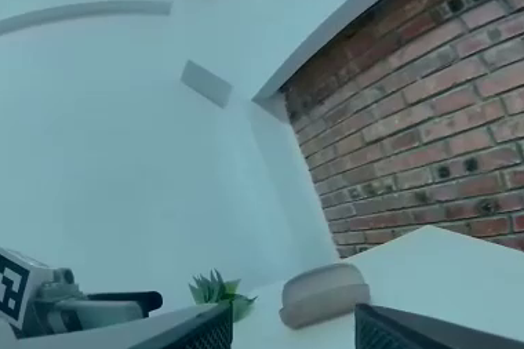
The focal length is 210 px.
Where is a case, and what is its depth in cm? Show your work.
Position in the image: (324, 291)
Endpoints: (281, 306), (365, 281)
Span in the image = √((365 - 281)² + (306 - 281)²) = 88 px
Actual span ≈ 15.0 cm
Depth = focal length · actual span / span in the image = 210 · 15.0 / 88 = 35.8 cm
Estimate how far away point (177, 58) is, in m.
0.80
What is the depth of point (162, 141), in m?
0.73
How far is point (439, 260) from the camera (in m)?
0.38
